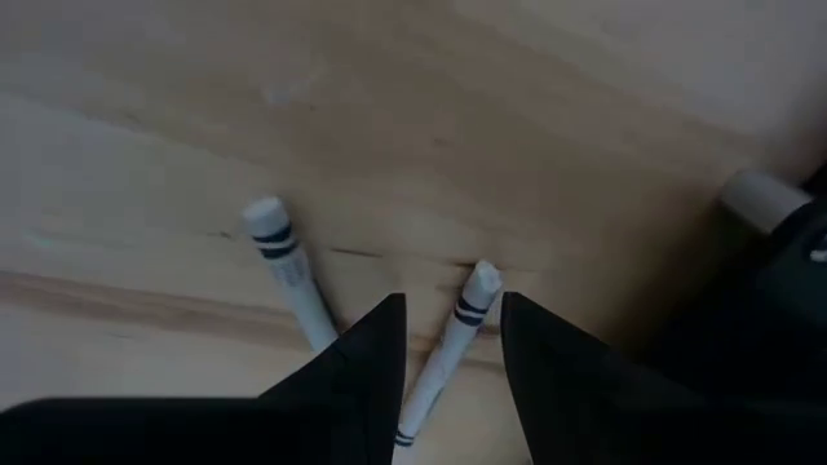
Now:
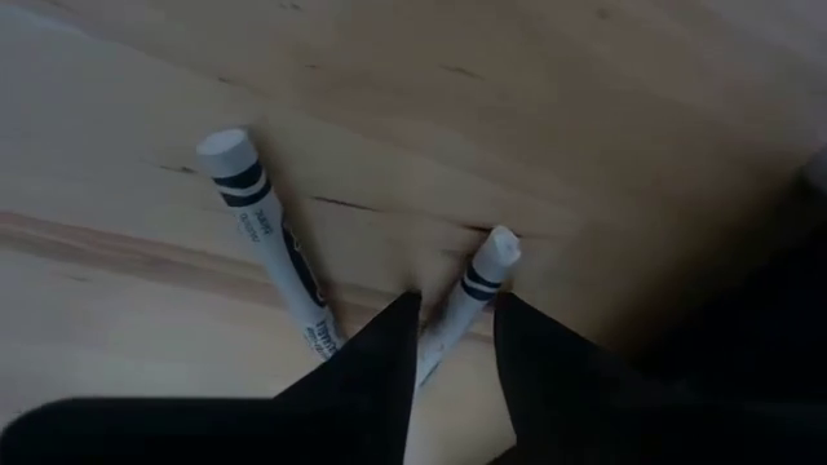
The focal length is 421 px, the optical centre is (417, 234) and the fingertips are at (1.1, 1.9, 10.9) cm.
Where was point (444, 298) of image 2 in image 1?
[442, 329]
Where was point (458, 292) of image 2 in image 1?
[452, 321]
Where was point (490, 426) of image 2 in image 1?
[500, 450]
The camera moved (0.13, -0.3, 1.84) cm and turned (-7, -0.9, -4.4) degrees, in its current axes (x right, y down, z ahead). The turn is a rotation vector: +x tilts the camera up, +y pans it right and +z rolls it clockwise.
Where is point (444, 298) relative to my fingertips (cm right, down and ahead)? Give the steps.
Same point in image 1: (442, 329)
Lens distortion: small
Corrected for the turn = (442, 329) rotated by (7, 0.9, 4.4) degrees = (443, 278)
Disparity in y = 278 − 298 = -20 px
Pixels from centre = 278 − 234 = 44 px
Depth = (focal length × move down − pixels from centre × move ahead) ÷ disparity = (421 × (-0.3) − 44 × 1.84) ÷ (-20) = (-126.3 − 80.96) ÷ (-20) = -207.26 ÷ (-20) = 10.4 cm
Right of the camera = (x − centre x) × depth ÷ focal length = (444 − 417) × 10.4 ÷ 421 = 0.7 cm
Down from the camera = (y − centre y) × depth ÷ focal length = (298 − 234) × 10.4 ÷ 421 = 1.6 cm
Offset = (right, down, depth) − fingertips = (0.7, 1.6, 10.4) − (1.1, 1.9, 10.9) = (-0.4, -0.3, -0.5) cm
Between the fingers? yes
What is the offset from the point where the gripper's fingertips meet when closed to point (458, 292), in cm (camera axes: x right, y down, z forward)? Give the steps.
Same point in image 1: (452, 321)
Lens distortion: small
Corrected for the turn = (452, 321) rotated by (7, 0.9, 4.4) degrees = (453, 271)
Disparity in y = 271 − 292 = -21 px
Pixels from centre = 271 − 234 = 37 px
Depth = (focal length × move down − pixels from centre × move ahead) ÷ disparity = (421 × (-0.3) − 37 × 1.84) ÷ (-21) = (-126.3 − 68.08) ÷ (-21) = -194.38 ÷ (-21) = 9.3 cm
Right of the camera = (x − centre x) × depth ÷ focal length = (458 − 417) × 9.3 ÷ 421 = 0.9 cm
Down from the camera = (y − centre y) × depth ÷ focal length = (292 − 234) × 9.3 ÷ 421 = 1.3 cm
Offset = (right, down, depth) − fingertips = (0.9, 1.3, 9.3) − (1.1, 1.9, 10.9) = (-0.2, -0.6, -1.6) cm
Between the fingers? maybe
